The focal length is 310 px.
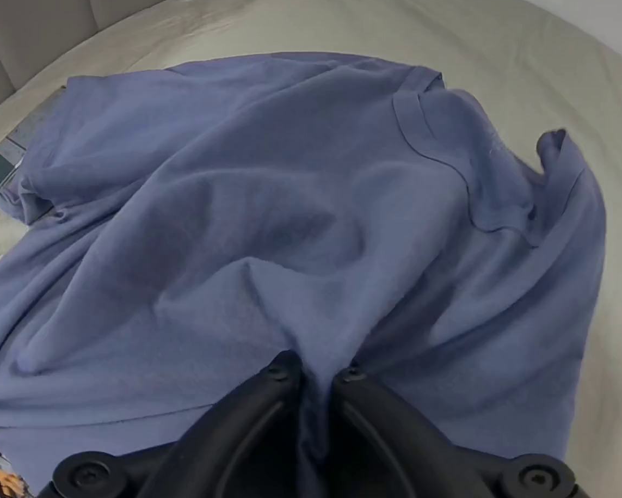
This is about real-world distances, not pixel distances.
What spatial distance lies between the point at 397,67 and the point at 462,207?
0.134 metres

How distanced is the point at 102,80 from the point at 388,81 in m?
0.235

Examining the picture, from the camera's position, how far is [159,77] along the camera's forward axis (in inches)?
7.70

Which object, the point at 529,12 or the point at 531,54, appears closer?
the point at 531,54

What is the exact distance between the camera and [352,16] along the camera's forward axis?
297 millimetres

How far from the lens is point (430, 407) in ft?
0.369

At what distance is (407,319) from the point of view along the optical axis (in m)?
0.125

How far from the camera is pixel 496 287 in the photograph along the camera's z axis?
0.128 metres

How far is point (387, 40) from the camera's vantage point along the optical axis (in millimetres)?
264

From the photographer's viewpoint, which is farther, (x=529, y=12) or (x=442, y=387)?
(x=529, y=12)

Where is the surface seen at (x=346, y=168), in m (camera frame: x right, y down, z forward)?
(0.019, -0.042, 0.159)

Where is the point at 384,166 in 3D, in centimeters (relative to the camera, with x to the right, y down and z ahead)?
(3.9, -4.3, 15.7)

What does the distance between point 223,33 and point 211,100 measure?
16.6cm

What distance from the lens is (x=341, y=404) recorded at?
79 millimetres

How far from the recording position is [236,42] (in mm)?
256

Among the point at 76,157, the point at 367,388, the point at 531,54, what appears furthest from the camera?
the point at 531,54

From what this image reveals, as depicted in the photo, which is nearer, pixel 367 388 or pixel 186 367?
pixel 367 388

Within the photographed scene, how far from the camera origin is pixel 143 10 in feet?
1.155

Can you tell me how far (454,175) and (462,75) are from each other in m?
0.156

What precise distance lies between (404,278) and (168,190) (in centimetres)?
10.5

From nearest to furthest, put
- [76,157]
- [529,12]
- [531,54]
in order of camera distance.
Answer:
[76,157] < [531,54] < [529,12]

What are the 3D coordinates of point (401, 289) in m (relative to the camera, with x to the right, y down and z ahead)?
(0.035, 0.016, 0.117)

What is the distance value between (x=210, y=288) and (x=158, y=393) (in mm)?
49
